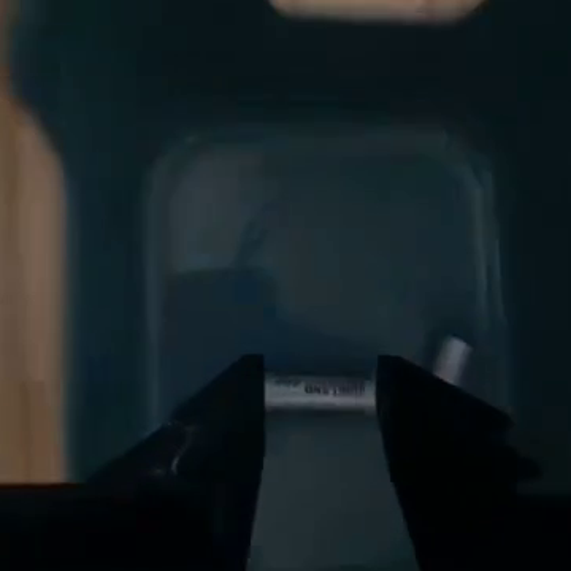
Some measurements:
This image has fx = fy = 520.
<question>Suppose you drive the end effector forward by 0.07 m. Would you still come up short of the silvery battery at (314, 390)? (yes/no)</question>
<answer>no</answer>
